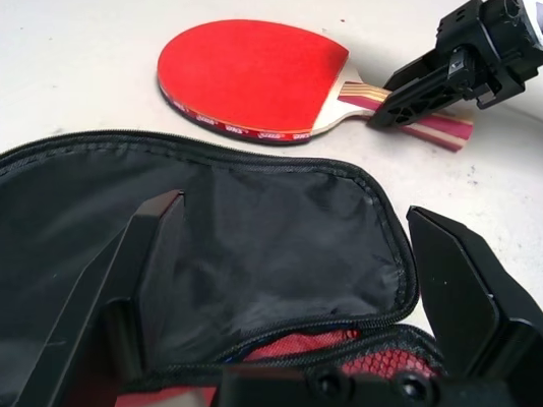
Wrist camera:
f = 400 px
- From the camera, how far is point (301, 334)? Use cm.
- Roughly 21.5 centimeters from the viewpoint.
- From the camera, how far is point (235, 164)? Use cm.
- Roughly 27.5 centimeters from the viewpoint.
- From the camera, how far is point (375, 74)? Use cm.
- Roughly 38.5 centimeters from the viewpoint.
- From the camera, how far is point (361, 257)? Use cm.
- Roughly 24.6 centimeters from the viewpoint.
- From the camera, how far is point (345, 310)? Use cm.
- Roughly 22.5 centimeters from the viewpoint.
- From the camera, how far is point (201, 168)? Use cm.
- Roughly 27.1 centimeters from the viewpoint.
